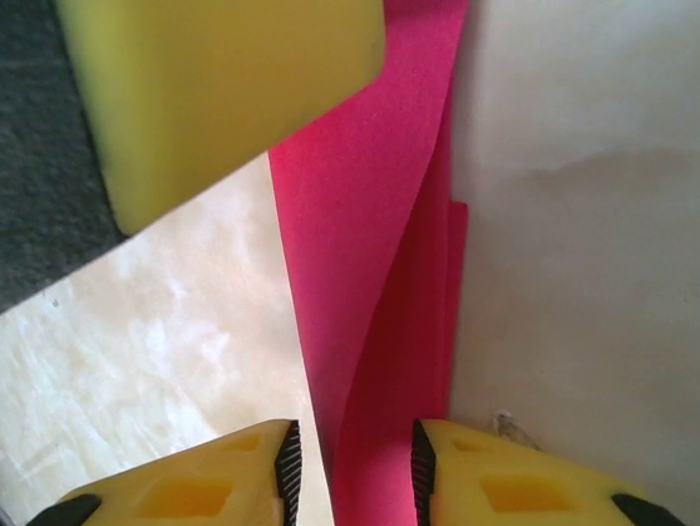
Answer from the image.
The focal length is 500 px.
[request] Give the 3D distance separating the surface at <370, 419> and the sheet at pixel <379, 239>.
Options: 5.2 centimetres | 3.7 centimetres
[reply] 3.7 centimetres
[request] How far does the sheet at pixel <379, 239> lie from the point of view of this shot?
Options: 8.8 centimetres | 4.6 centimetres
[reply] 8.8 centimetres
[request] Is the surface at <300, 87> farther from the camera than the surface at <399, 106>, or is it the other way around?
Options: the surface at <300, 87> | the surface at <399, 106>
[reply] the surface at <399, 106>
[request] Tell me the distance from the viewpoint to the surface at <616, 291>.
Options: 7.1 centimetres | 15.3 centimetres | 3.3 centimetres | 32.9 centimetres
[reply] 7.1 centimetres
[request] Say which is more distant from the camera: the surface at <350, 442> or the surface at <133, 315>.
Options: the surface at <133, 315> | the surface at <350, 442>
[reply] the surface at <133, 315>
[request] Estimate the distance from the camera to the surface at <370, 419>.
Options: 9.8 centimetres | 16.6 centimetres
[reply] 9.8 centimetres
